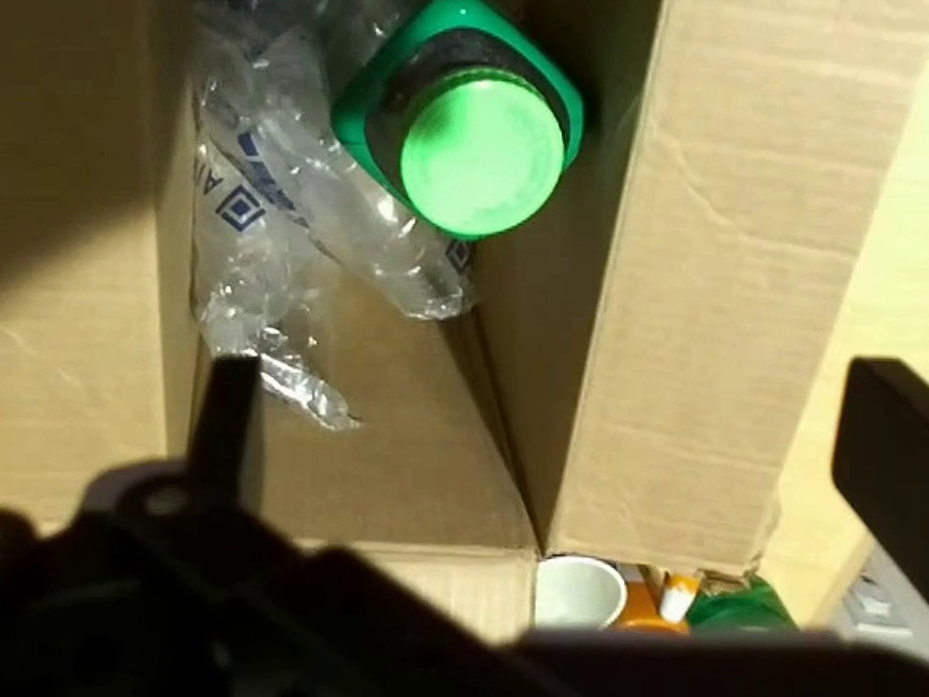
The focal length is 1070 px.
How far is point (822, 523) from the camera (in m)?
0.798
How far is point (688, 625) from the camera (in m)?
0.736
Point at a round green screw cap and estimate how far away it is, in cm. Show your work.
Position in the image: (485, 143)
Endpoints: (451, 233), (514, 75)
Apparent span = √((514 - 451)² + (233 - 75)²) = 170 px
Actual span ≈ 6.0 cm
Distance = focal length · actual span / apparent span = 1070 · 6.0 / 170 = 37.8 cm
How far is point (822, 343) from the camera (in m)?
0.391
